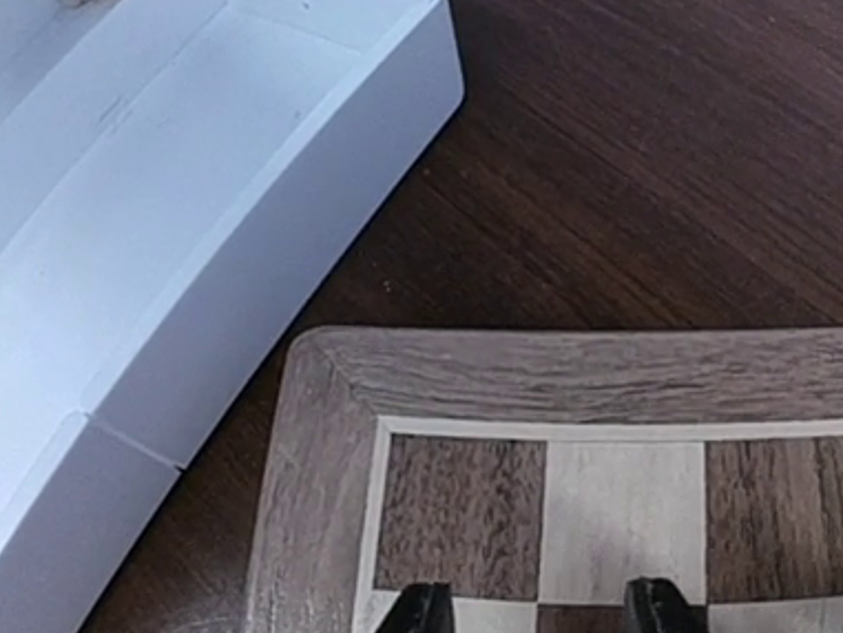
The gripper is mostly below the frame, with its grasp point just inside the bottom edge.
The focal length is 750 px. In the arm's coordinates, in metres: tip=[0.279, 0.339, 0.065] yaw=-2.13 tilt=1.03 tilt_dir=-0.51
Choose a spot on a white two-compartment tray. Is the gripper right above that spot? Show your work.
White two-compartment tray: at (144, 167)
Going straight down, the gripper lands at: (553, 629)
Gap right in the image ≈ -0.121 m
Gap up in the image ≈ 0.124 m
Image right, in the arm's axes = (cos(yaw), sin(yaw)) = (cos(-2.13), sin(-2.13)) = (-0.531, -0.848)
Image up, in the arm's axes = (-sin(yaw), cos(yaw)) = (0.848, -0.531)
Move = gap right × image right + gap up × image up = -0.121 × (-0.531, -0.848) + 0.124 × (0.848, -0.531) = (0.169, 0.037) m
Goal = tip + move = (0.279, 0.339) + (0.169, 0.037) = (0.448, 0.376) m
Distance to move = √(0.169² + 0.037²) = 0.173 m
Lined up (within 0.02 m)? 0.173 ≥ 0.02, so no
